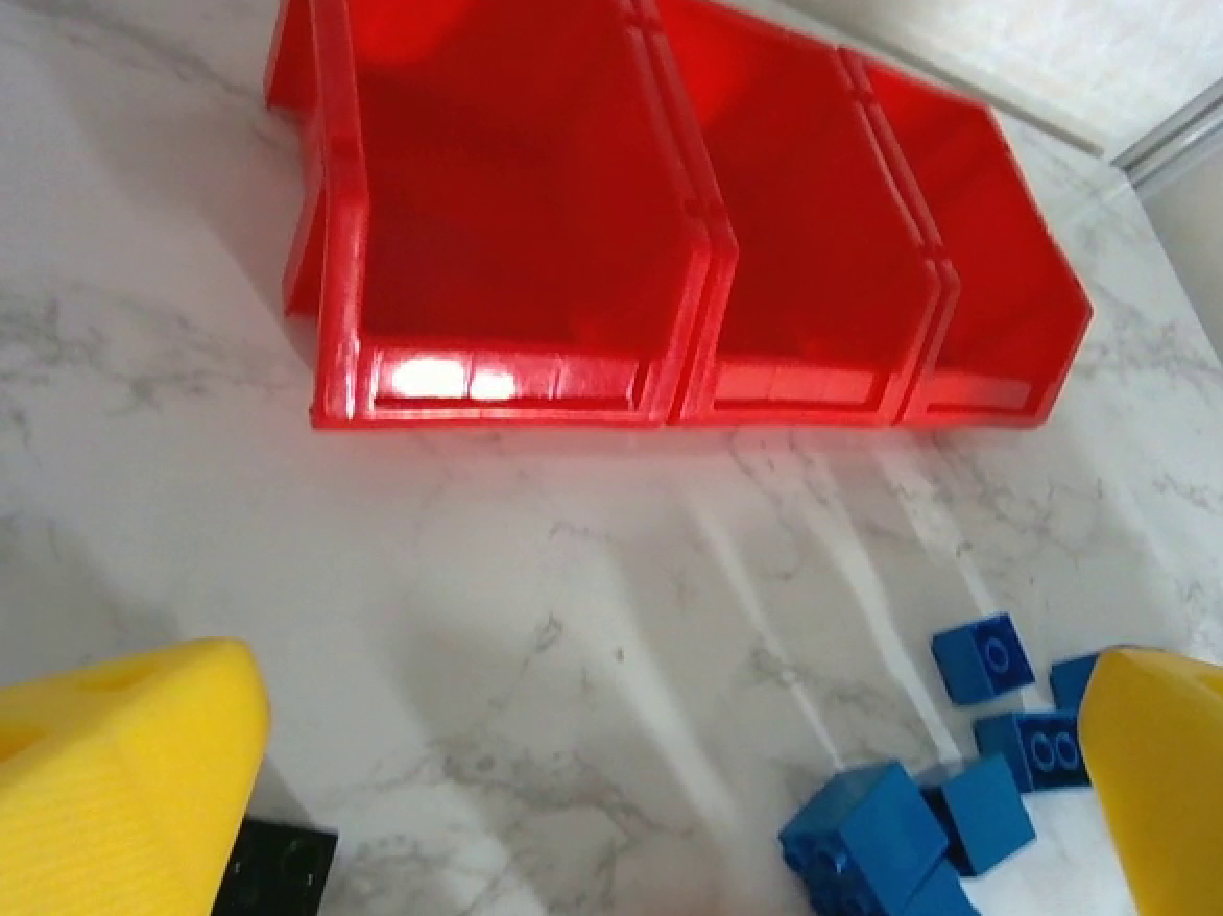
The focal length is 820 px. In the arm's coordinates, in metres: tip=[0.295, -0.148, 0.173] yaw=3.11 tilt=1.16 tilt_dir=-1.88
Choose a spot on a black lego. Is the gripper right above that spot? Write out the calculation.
Black lego: pixel (276, 879)
Where the gripper would land: (349, 822)
Gap right in the picture ~ -0.018 m
Gap up in the picture ~ -0.015 m
Picture right, in the arm's axes = (cos(yaw), sin(yaw)) = (cos(3.11), sin(3.11)) = (-1.000, 0.032)
Picture up, in the arm's axes = (-sin(yaw), cos(yaw)) = (-0.032, -1.000)
Move = gap right * picture right + gap up * picture up = -0.018 * (-1.000, 0.032) + (-0.015) * (-0.032, -1.000) = (0.018, 0.014) m
Target = tip + move = (0.295, -0.148) + (0.018, 0.014) = (0.313, -0.134) m
Length of the move = sqrt(0.018**2 + 0.014**2) = 0.023 m
Lined up (within 0.02 m)? 0.023 >= 0.02, so no
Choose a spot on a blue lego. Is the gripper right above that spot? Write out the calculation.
Blue lego: pixel (1069, 681)
Where the gripper would land: (349, 822)
Gap right in the picture ~ 0.309 m
Gap up in the picture ~ 0.082 m
Picture right, in the arm's axes = (cos(yaw), sin(yaw)) = (cos(3.11), sin(3.11)) = (-1.000, 0.032)
Picture up, in the arm's axes = (-sin(yaw), cos(yaw)) = (-0.032, -1.000)
Move = gap right * picture right + gap up * picture up = 0.309 * (-1.000, 0.032) + 0.082 * (-0.032, -1.000) = (-0.312, -0.072) m
Target = tip + move = (0.295, -0.148) + (-0.312, -0.072) = (-0.017, -0.220) m
Length of the move = sqrt((-0.312)**2 + (-0.072)**2) = 0.320 m
Lined up (within 0.02 m)? 0.320 >= 0.02, so no
